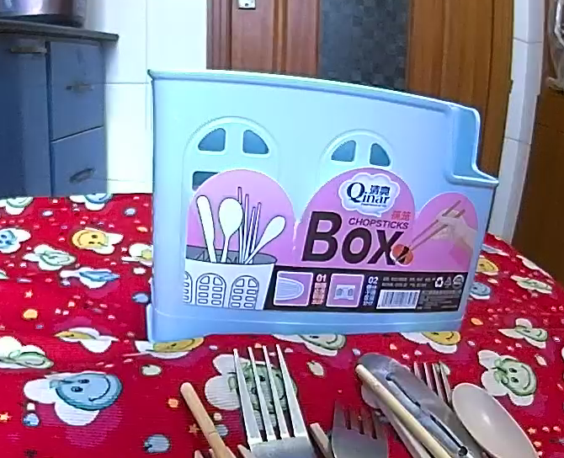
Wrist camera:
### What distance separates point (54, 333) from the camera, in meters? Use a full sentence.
Point (54, 333) lies at roughly 0.26m from the camera.

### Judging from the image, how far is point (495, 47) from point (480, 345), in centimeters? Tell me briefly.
Straight-line distance, point (495, 47) to point (480, 345): 136cm.

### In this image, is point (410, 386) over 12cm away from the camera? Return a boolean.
true

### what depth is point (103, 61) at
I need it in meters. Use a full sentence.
The depth of point (103, 61) is 1.36m.

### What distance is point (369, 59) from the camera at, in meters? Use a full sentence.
In this image, the depth of point (369, 59) is roughly 1.42m.

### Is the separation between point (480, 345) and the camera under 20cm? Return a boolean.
false

